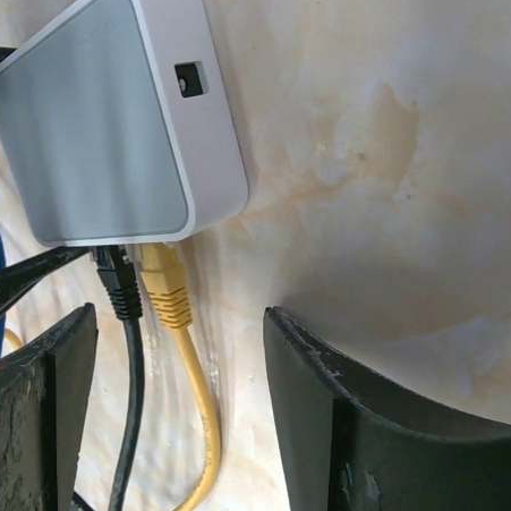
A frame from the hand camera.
To line the gripper up with the adapter at (107,93), it needs to move 2.0 cm left.
The forward distance from the fingertips along the gripper's axis to the adapter at (107,93) is 4.0 cm.
